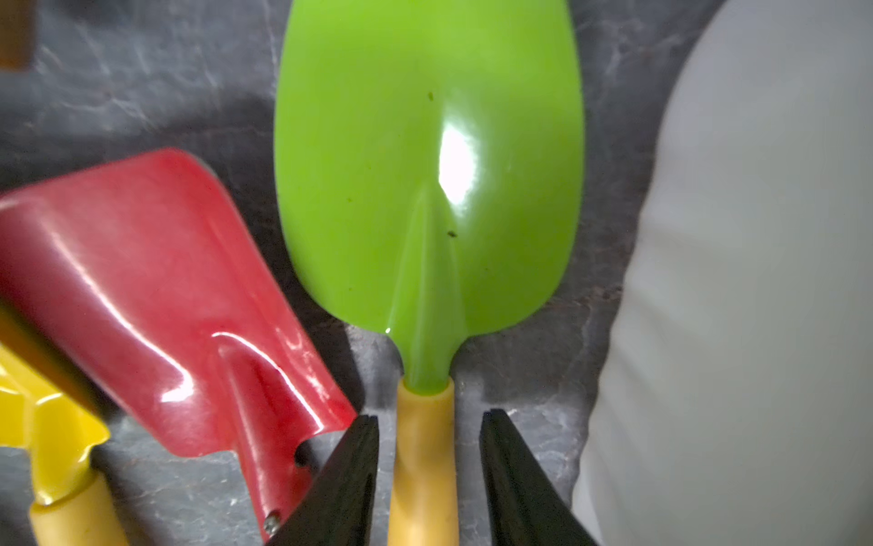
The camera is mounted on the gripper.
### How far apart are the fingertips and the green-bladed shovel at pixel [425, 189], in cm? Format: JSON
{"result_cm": 7.1}

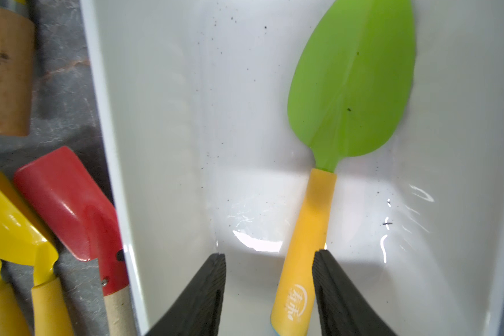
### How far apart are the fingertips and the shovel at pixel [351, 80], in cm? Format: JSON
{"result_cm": 11.1}

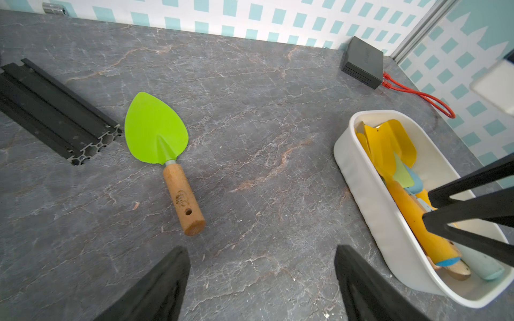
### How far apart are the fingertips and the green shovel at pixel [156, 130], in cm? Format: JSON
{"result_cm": 22.2}

